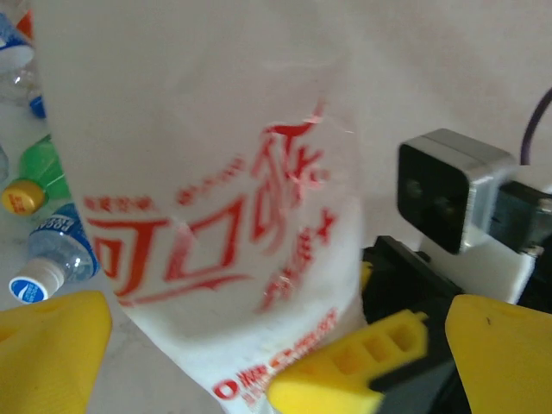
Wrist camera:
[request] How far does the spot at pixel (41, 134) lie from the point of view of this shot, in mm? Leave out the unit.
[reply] 401
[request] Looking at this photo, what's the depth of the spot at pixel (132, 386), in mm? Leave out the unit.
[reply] 312
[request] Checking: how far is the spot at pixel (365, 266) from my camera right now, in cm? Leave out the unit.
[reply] 16.4
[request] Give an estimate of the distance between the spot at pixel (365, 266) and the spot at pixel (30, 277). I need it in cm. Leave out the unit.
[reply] 24.8
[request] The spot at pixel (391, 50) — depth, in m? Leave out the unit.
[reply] 0.662
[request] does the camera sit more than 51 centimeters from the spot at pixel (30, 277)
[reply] No.
